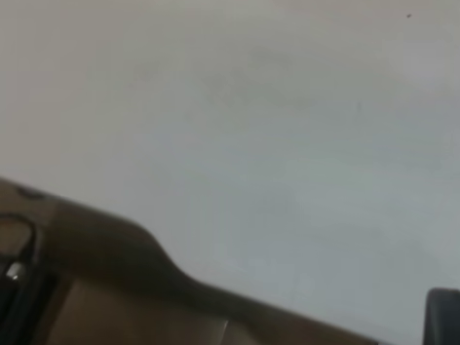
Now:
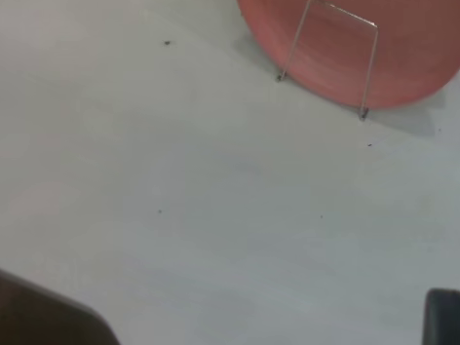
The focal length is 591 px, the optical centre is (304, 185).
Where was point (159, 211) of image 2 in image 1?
[188, 115]
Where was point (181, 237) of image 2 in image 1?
[214, 140]
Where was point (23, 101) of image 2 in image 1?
[31, 6]
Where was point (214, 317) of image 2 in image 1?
[257, 219]
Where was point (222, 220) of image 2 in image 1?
[254, 118]
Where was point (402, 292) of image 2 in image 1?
[450, 178]
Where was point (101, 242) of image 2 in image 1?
[135, 152]
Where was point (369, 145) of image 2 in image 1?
[408, 16]
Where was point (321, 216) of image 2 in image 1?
[358, 104]
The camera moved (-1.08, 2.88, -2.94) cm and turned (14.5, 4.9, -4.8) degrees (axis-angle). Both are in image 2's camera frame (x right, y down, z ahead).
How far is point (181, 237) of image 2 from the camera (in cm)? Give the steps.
Same point in image 1: (214, 140)
Lens distortion: small
Without the rotation = (214, 140) rotated by (-14.5, -4.9, 4.8) degrees = (158, 281)
Shift in y = 281 − 237 = 44 px
Pixels from centre = 281 − 185 = 96 px
Depth = (focal length × move down − pixels from centre × move ahead) ÷ shift = (591 × 2.88 − 96 × (-2.94)) ÷ 44 = (1702.08 − (-282.24)) ÷ 44 = 1984.32 ÷ 44 = 45.1 cm
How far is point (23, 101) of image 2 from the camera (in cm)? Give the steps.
Same point in image 1: (31, 6)
Lens distortion: small
Without the rotation = (31, 6) rotated by (-14.5, -4.9, 4.8) degrees = (-8, 133)
Shift in y = 133 − 101 = 32 px
Pixels from centre = 133 − 185 = -52 px
Depth = (focal length × move down − pixels from centre × move ahead) ÷ shift = (591 × 2.88 − (-52) × (-2.94)) ÷ 32 = (1702.08 − 152.88) ÷ 32 = 1549.2 ÷ 32 = 48.4 cm
